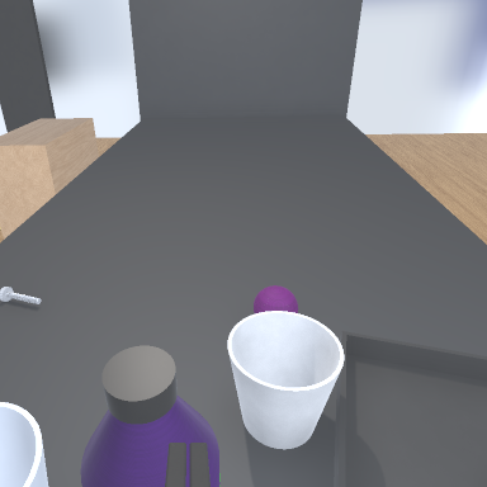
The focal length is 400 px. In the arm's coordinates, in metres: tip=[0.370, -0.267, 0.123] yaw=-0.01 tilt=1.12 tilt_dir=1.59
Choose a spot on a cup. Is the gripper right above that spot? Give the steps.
Cup: at (283, 363)
Going straight down, the gripper lands: below the image
Gap right in the image ≈ 0.079 m
Gap up in the image ≈ 0.190 m
Image right, in the arm's axes = (cos(yaw), sin(yaw)) = (cos(-0.01), sin(-0.01)) = (1.000, -0.010)
Image up, in the arm's axes = (-sin(yaw), cos(yaw)) = (0.010, 1.000)
Move = gap right × image right + gap up × image up = 0.079 × (1.000, -0.010) + 0.190 × (0.010, 1.000) = (0.081, 0.189) m
New position = tip + move = (0.370, -0.267) + (0.081, 0.189) = (0.451, -0.078) m
Length of the move = √(0.081² + 0.189²) = 0.206 m
Lined up (within 0.02 m)? 0.206 ≥ 0.02, so no
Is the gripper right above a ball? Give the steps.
Ball: at (275, 299)
Going straight down, the gripper lands: below the image
Gap right in the image ≈ 0.085 m
Gap up in the image ≈ 0.267 m
Image right, in the arm's axes = (cos(yaw), sin(yaw)) = (cos(-0.01), sin(-0.01)) = (1.000, -0.010)
Image up, in the arm's axes = (-sin(yaw), cos(yaw)) = (0.010, 1.000)
Move = gap right × image right + gap up × image up = 0.085 × (1.000, -0.010) + 0.267 × (0.010, 1.000) = (0.088, 0.266) m
New position = tip + move = (0.370, -0.267) + (0.088, 0.266) = (0.458, -0.001) m
Length of the move = √(0.088² + 0.266²) = 0.280 m
Lined up (within 0.02 m)? 0.280 ≥ 0.02, so no
